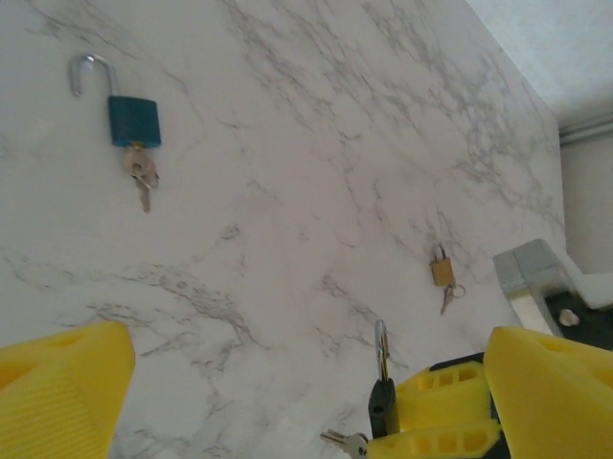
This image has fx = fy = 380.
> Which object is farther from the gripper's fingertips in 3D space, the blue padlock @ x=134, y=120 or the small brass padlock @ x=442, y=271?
The small brass padlock
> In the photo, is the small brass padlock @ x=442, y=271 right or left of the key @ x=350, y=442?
Right
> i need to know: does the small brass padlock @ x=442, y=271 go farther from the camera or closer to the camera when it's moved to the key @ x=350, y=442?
Closer
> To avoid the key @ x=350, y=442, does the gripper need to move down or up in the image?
Up
